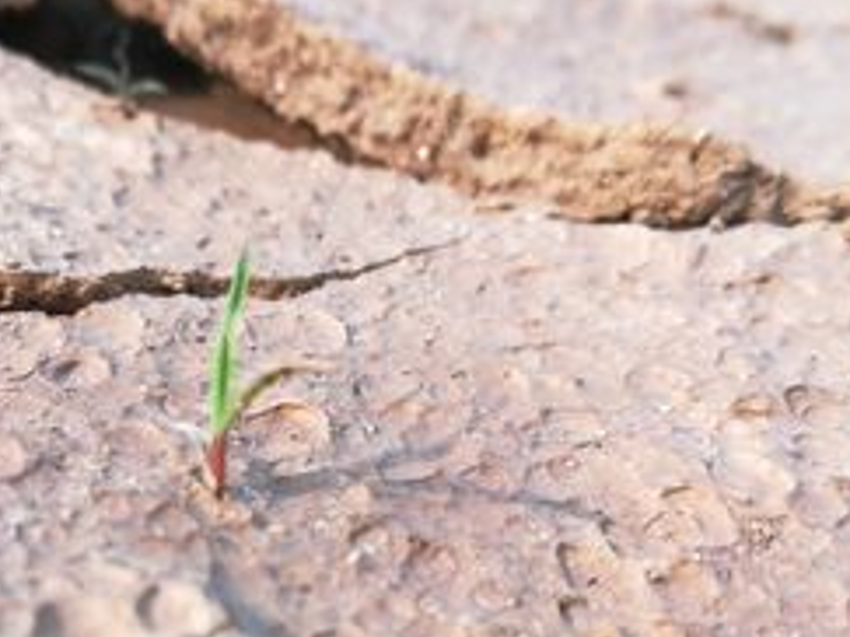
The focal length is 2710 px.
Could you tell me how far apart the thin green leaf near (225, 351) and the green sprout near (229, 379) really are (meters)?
0.007 metres.
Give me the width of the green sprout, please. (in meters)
0.013 metres.
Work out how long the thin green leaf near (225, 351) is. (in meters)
0.024 metres.
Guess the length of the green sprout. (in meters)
0.032 metres.
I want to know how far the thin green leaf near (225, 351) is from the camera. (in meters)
0.352 metres.
